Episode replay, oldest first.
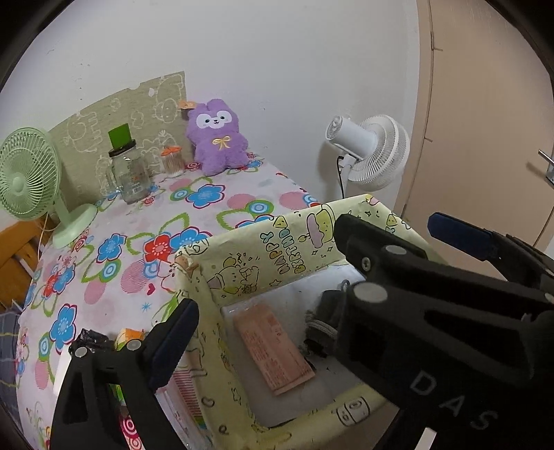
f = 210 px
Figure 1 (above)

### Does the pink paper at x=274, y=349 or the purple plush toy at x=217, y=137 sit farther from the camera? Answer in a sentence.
The purple plush toy is further.

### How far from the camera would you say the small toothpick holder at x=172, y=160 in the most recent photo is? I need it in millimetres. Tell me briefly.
Close to 464 millimeters.

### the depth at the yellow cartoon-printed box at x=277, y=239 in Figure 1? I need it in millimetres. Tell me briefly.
About 184 millimeters.

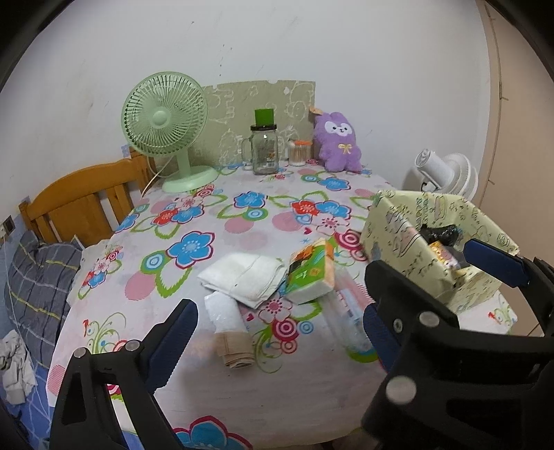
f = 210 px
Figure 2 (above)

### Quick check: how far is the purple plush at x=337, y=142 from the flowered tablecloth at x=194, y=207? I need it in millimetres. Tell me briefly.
About 440 millimeters.

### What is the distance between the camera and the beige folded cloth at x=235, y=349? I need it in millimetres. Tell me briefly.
178 millimeters or so.

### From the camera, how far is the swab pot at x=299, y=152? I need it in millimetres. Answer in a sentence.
The swab pot at x=299, y=152 sits about 612 millimeters away.

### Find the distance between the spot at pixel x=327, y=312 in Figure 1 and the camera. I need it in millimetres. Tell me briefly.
Roughly 179 millimeters from the viewpoint.

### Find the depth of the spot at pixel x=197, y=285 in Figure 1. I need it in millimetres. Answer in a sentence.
It's about 156 millimeters away.

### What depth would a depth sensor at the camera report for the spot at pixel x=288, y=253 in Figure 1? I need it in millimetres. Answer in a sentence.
It's about 200 millimeters away.

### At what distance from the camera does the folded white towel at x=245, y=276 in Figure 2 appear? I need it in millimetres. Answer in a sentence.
The depth is 239 millimeters.

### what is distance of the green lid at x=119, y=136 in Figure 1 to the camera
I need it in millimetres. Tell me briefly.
Maybe 326 millimeters.

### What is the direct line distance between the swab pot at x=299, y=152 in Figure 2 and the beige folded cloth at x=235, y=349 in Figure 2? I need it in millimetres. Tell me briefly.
Straight line: 583 millimeters.

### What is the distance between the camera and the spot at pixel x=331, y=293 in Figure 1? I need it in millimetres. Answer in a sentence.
It's roughly 192 millimeters from the lens.

